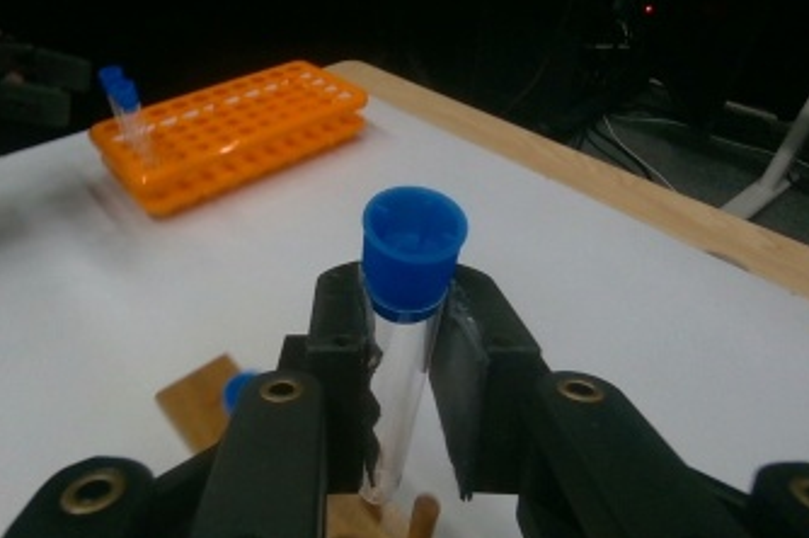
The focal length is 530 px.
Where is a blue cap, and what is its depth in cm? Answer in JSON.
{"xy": [415, 221], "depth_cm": 7.3}
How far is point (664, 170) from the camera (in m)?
1.636
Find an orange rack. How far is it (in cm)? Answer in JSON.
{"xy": [228, 132], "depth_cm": 46.9}
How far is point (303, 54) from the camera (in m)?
1.451
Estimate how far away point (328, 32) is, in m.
1.489
